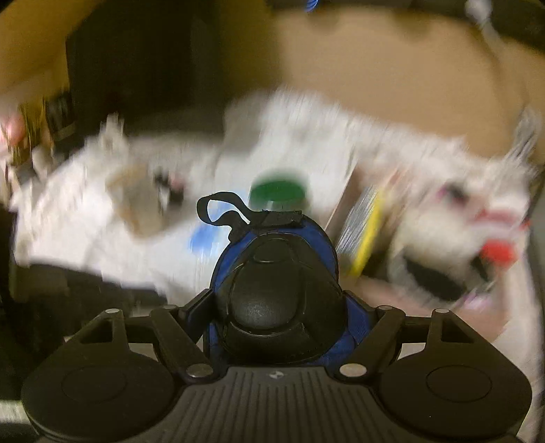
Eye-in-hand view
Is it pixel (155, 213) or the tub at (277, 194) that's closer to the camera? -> tub at (277, 194)
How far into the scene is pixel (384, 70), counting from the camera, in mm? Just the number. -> 346
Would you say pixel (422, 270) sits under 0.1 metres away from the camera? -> No
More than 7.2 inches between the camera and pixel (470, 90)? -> Yes
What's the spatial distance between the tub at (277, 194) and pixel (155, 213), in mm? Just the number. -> 204
